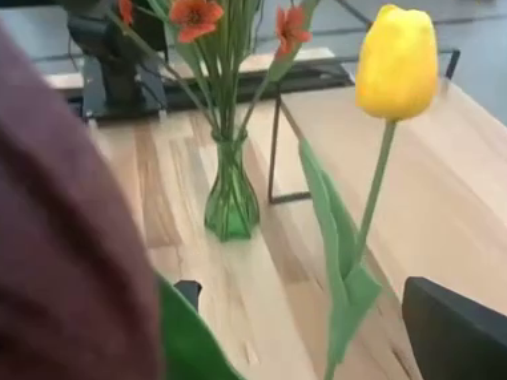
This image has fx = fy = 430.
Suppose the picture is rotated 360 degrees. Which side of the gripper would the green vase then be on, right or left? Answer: Left.
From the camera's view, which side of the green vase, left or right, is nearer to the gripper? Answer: Right.
